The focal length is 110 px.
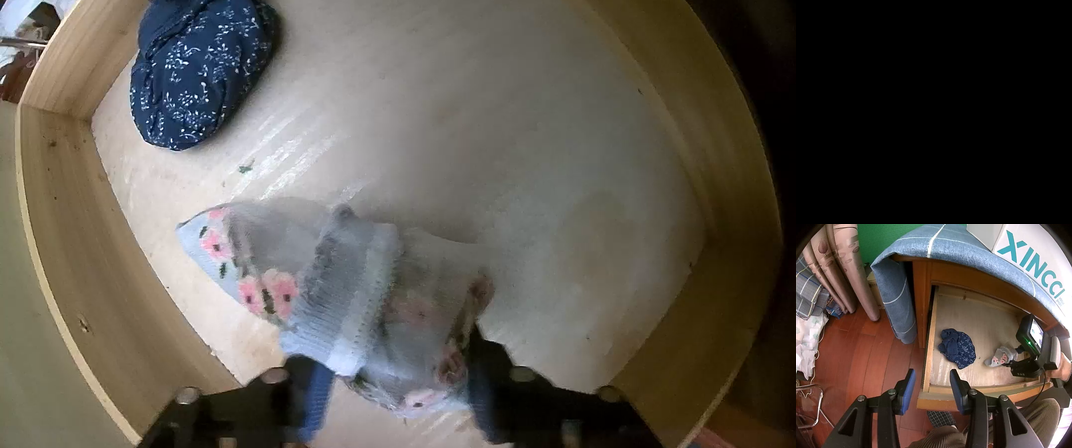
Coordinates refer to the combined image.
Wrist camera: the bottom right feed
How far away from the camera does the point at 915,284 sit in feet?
0.542

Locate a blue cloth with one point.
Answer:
(951, 246)

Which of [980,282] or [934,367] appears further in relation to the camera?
[934,367]

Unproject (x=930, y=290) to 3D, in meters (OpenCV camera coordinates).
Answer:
(-0.004, -0.102, 0.190)

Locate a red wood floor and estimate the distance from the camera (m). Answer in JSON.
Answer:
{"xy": [856, 362], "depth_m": 0.476}

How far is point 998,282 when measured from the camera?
130mm

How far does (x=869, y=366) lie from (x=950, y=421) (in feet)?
1.556

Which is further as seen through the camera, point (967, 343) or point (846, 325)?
point (846, 325)

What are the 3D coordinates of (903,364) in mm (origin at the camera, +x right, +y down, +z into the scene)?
(-140, 106, 500)

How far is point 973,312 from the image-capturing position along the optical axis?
0.317 meters

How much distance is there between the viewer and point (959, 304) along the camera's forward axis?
32.0cm

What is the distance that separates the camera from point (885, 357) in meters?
0.503

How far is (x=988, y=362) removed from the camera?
26.3 centimetres

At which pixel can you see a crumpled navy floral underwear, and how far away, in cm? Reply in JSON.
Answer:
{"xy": [958, 348], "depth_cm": 24.3}

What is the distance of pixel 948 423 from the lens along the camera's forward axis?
1.116 ft

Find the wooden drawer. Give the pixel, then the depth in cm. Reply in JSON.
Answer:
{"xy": [931, 344], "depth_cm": 20.1}

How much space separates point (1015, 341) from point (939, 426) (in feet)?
1.477

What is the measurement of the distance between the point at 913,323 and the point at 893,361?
1.015 ft

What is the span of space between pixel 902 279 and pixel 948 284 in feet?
0.252

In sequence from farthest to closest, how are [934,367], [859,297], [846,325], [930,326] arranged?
[846,325], [859,297], [934,367], [930,326]

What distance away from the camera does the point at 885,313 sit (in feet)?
1.918
